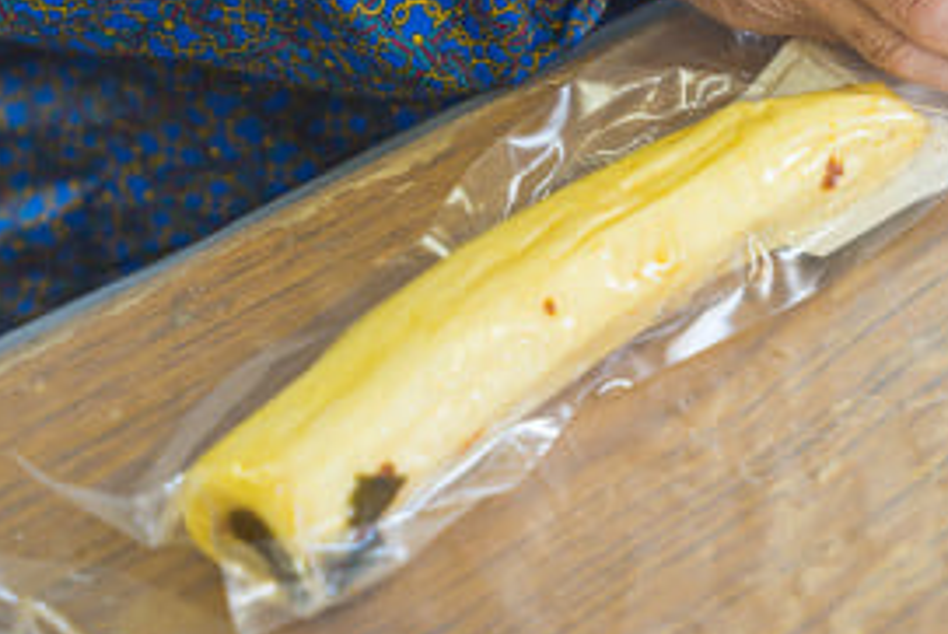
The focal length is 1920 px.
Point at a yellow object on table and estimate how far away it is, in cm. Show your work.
Location: (522, 324)
Edge pixels: (201, 541), (879, 85)
Apparent size = √((879 − 201)² + (541 − 85)²) = 817 px
True size ≈ 19.0 cm
Depth = focal length × true size ÷ apparent size = 1920 × 19.0 ÷ 817 = 44.7 cm
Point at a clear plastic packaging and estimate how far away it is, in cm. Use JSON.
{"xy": [568, 306], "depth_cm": 44.9}
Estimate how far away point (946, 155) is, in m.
0.490
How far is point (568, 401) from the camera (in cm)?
45.4
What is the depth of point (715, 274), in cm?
47.0
